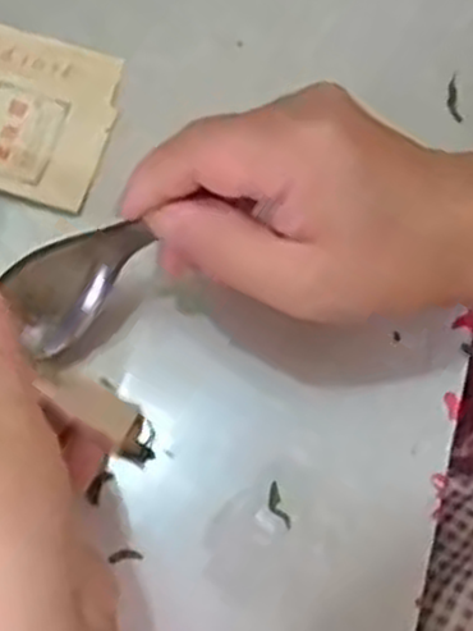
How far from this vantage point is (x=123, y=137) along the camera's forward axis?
39.5 cm

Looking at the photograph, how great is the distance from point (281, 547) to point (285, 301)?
104 mm

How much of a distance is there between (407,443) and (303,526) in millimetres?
50

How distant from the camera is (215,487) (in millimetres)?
363

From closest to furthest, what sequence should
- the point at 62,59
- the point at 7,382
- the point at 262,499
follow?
the point at 7,382 < the point at 262,499 < the point at 62,59

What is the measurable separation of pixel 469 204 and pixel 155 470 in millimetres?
153

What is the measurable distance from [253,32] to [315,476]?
0.190 m

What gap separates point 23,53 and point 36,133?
4.1 cm

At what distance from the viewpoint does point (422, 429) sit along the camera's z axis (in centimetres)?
37.2

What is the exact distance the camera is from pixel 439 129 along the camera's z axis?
40.2 cm

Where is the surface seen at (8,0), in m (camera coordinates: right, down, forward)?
(-0.104, -0.143, 0.415)

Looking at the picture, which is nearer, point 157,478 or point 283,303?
point 283,303

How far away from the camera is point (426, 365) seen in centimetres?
37.6

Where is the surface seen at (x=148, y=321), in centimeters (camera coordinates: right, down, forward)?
(-3.5, 0.2, 37.5)

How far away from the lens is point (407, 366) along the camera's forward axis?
1.233 ft

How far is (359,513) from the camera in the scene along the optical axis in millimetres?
364

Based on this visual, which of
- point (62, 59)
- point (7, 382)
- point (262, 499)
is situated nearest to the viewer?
point (7, 382)

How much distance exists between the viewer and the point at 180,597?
13.89 inches

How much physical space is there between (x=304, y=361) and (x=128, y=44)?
0.517 ft

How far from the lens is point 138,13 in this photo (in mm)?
409

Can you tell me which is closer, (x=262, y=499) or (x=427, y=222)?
(x=427, y=222)

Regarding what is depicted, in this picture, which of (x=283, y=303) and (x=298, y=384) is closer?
(x=283, y=303)

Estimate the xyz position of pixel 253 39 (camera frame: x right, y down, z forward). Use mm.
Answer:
(8, -122, 412)
